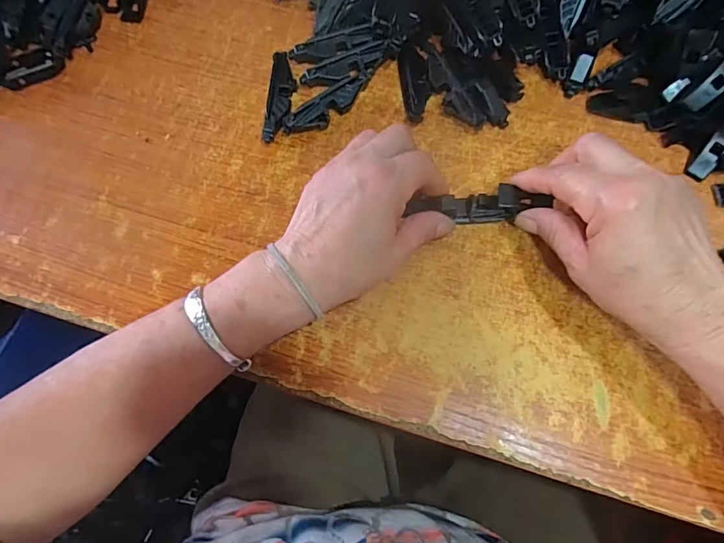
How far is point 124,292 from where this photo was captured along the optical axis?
0.320m

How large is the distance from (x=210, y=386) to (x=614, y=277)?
0.238 meters

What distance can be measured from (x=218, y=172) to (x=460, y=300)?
0.684 feet

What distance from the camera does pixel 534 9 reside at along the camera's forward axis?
35.3cm

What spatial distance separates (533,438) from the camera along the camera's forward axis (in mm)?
282

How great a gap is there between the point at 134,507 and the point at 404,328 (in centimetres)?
64.4

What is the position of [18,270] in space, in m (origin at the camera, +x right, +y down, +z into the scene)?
(-0.249, -0.001, 0.329)

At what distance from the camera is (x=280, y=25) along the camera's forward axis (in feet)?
1.315

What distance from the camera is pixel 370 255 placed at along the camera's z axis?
0.266 meters

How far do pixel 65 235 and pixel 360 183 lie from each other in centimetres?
23.3

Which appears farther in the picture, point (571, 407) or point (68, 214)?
point (68, 214)

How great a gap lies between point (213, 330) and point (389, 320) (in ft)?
0.387

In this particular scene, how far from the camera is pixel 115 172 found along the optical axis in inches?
13.99

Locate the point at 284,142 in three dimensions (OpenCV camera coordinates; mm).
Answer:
(-61, -102, 360)

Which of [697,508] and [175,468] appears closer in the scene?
[697,508]

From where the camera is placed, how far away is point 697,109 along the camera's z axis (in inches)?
12.86

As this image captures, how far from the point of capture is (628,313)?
0.246 meters

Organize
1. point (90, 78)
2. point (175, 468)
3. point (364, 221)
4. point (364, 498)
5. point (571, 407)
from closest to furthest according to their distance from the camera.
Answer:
point (364, 221), point (571, 407), point (90, 78), point (364, 498), point (175, 468)

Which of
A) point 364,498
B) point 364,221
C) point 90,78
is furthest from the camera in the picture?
point 364,498

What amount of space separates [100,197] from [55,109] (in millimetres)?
99

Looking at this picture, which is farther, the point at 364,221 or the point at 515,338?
the point at 515,338

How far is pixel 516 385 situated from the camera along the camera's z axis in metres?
0.294

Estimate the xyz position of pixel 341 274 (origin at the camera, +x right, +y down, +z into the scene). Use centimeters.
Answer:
(-1.2, 0.2, 26.2)
